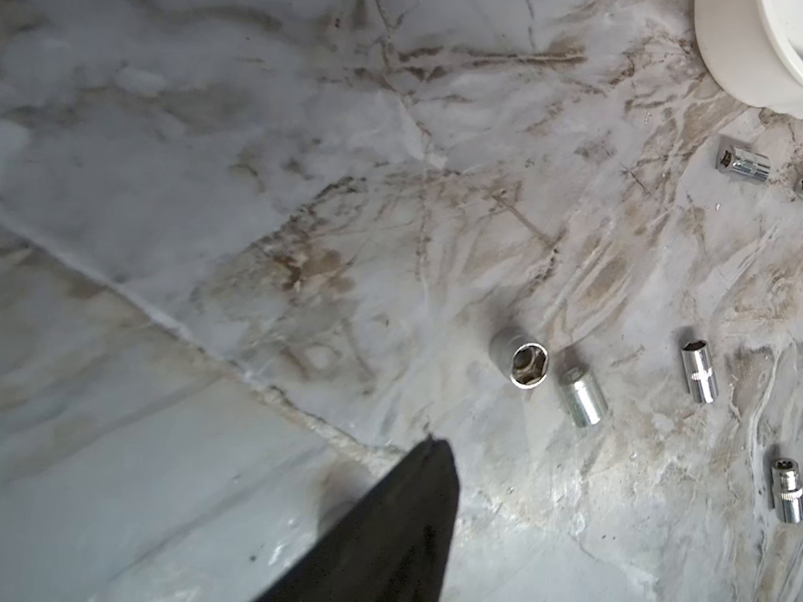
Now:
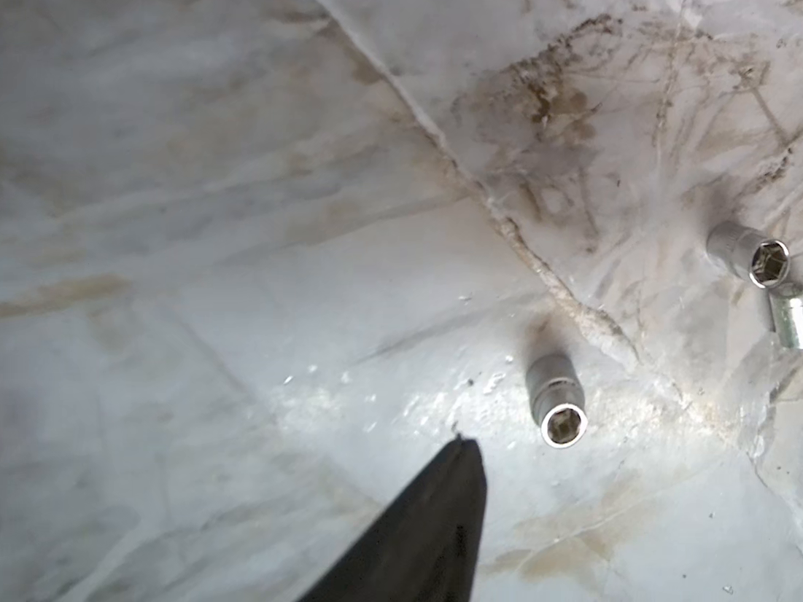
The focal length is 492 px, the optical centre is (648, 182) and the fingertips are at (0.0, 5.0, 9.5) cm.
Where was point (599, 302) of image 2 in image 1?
[385, 438]
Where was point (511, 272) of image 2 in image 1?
[283, 436]
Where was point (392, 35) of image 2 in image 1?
[110, 246]
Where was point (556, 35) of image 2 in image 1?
[297, 206]
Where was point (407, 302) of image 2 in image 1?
[165, 499]
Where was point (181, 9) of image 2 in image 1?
out of view
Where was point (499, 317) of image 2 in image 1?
[276, 484]
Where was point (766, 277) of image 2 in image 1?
[534, 376]
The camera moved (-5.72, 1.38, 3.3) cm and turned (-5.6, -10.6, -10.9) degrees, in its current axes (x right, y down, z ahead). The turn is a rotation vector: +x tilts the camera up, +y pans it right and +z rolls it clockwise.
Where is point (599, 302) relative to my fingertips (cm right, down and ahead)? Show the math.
Match in image 1: (385, 438)
Lens distortion: small
With the camera's turn undone = (385, 438) rotated by (5.6, 10.6, 10.9) degrees = (466, 323)
Disparity in x = 466 − 599 = -133 px
Pixels from centre = 466 − 648 = -182 px
Depth = (focal length × move right − pixels from centre × move ahead) ÷ disparity = (492 × (-5.72) − (-182) × 3.3) ÷ (-133) = (-2814.24 − (-600.6)) ÷ (-133) = -2213.64 ÷ (-133) = 16.6 cm
Right of the camera ≈ -1.7 cm
Down from the camera ≈ 3.8 cm
From the fingertips = (right, down, depth) − fingertips = (-1.7, 3.8, 16.6) − (0.0, 5.0, 9.5) = (-1.7, -1.2, 7.1) cm
If I closed now, would that point be between the fingertips? no
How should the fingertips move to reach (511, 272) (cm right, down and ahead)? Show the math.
Match in image 1: (283, 436)
Lens distortion: small
With the camera's turn undone = (283, 436) rotated by (5.6, 10.6, 10.9) degrees = (388, 300)
Disparity in x = 388 − 511 = -123 px
Pixels from centre = 388 − 648 = -260 px
Depth = (focal length × move right − pixels from centre × move ahead) ÷ disparity = (492 × (-5.72) − (-260) × 3.3) ÷ (-123) = (-2814.24 − (-858)) ÷ (-123) = -1956.24 ÷ (-123) = 15.9 cm
Right of the camera ≈ -4.4 cm
Down from the camera ≈ 2.7 cm
From the fingertips = (right, down, depth) − fingertips = (-4.4, 2.7, 15.9) − (0.0, 5.0, 9.5) = (-4.4, -2.3, 6.4) cm
If I closed now, would that point be between the fingertips? no
